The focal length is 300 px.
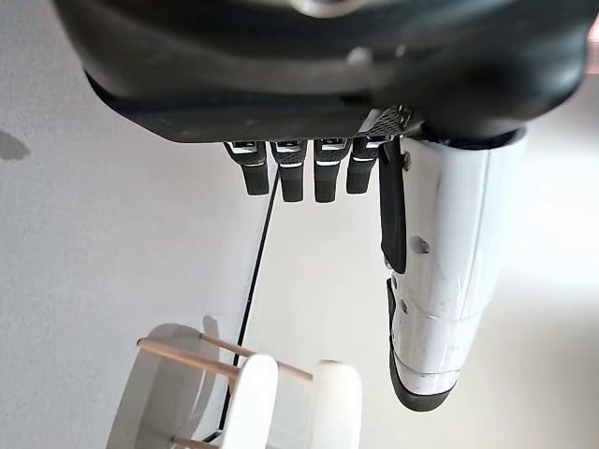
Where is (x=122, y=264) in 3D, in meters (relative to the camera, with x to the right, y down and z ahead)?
(-0.480, 0.115, 0.787)

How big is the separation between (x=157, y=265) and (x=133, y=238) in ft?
0.445

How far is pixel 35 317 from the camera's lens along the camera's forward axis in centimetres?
60.3

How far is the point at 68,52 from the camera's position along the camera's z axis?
60.5cm

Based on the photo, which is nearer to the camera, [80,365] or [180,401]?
[80,365]

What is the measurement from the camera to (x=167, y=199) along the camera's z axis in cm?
91.3

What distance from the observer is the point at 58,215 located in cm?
61.9

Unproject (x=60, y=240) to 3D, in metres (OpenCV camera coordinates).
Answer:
(-0.513, 0.043, 0.630)

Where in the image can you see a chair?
[243,393]

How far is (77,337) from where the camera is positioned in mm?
694

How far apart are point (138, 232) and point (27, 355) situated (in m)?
0.339

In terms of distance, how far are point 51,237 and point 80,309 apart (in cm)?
18.9

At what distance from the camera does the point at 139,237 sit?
832mm

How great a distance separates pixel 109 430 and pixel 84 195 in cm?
64.1

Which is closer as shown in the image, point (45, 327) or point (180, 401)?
point (45, 327)

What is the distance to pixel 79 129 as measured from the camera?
640 millimetres

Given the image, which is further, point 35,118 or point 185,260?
point 185,260

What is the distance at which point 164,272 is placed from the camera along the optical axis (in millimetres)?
945
